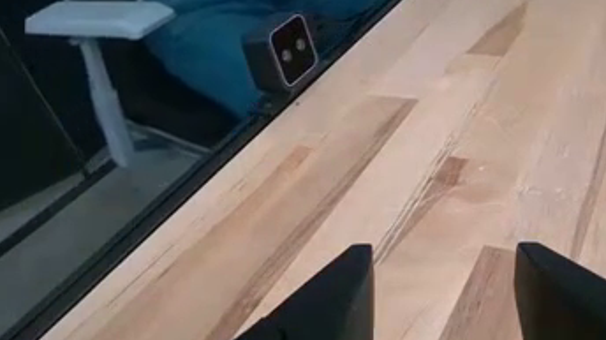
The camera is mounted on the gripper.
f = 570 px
In this picture, how far from the camera is pixel (x=206, y=266)?
[A] 4.0 cm [B] 7.9 cm [C] 31.3 cm [D] 15.7 cm
=> C
Where along the depth axis is pixel (x=464, y=29), counting from the camera?
[A] 48.3 cm [B] 67.8 cm
=> A
How far are pixel (x=462, y=59) and pixel (x=499, y=76) from each other?
[A] 4.5 cm [B] 2.9 cm [C] 1.9 cm [D] 7.1 cm
=> A
distance from camera to pixel (x=462, y=59)?
[A] 43.8 cm [B] 67.1 cm [C] 18.6 cm [D] 28.6 cm
=> A
what is distance of pixel (x=499, y=76) to the camera
[A] 40.1 cm [B] 106.5 cm [C] 24.6 cm [D] 65.3 cm
=> A
Given pixel (x=346, y=298) and pixel (x=312, y=88), return the one closer to the camera.
[A] pixel (x=312, y=88) [B] pixel (x=346, y=298)
=> B
Camera distance of pixel (x=603, y=150)?
[A] 18.5 cm [B] 50.5 cm [C] 30.6 cm
=> C
